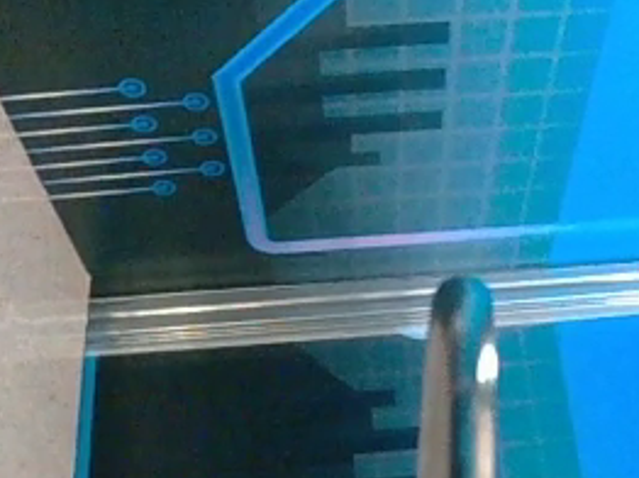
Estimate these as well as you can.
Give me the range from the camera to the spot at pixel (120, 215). around 0.766m
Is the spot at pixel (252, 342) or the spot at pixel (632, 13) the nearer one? the spot at pixel (632, 13)
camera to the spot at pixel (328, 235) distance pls around 0.804m
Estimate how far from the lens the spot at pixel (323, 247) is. around 0.818m
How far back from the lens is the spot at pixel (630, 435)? around 0.797m
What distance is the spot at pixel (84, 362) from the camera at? around 0.856m
